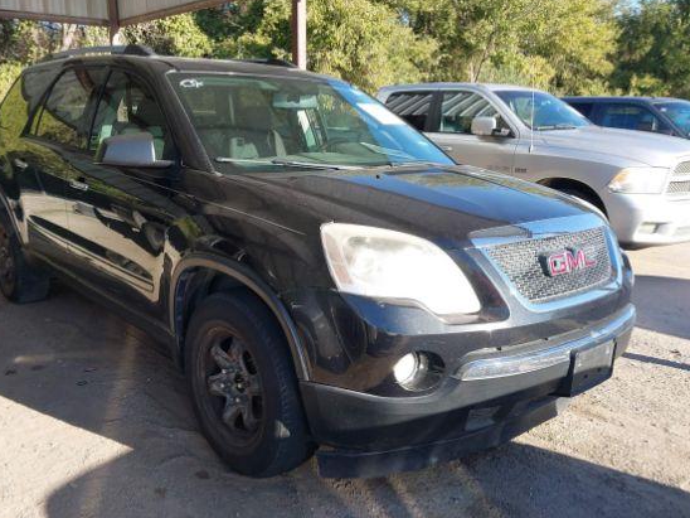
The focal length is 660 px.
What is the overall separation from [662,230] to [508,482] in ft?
14.1

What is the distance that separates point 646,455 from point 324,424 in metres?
1.76

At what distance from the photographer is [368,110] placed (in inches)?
164

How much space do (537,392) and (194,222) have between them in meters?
1.62

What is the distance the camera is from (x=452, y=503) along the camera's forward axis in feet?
9.20

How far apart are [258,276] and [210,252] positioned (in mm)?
344

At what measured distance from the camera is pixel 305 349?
243cm

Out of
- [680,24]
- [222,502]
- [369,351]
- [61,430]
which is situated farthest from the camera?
[680,24]

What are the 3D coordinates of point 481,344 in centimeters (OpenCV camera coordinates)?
(49, 31, 241)

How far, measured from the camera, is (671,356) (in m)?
4.53

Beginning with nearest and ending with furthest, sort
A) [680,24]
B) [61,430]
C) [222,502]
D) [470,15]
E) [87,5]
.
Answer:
1. [222,502]
2. [61,430]
3. [87,5]
4. [470,15]
5. [680,24]

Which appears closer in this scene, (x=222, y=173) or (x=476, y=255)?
(x=476, y=255)

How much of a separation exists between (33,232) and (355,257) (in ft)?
10.1

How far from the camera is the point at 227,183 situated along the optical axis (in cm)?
292

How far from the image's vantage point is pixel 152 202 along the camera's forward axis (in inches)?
127

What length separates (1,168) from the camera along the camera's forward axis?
4929mm

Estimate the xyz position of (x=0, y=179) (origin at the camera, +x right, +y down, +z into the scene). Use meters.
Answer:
(-2.60, -0.60, 4.96)

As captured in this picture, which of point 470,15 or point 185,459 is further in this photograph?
point 470,15

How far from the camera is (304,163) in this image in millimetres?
3365

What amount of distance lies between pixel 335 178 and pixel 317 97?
1.15 meters

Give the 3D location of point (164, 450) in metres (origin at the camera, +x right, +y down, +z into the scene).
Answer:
(-0.86, 0.91, 3.12)

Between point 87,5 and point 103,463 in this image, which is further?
point 87,5

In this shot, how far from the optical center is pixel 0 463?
2994 mm
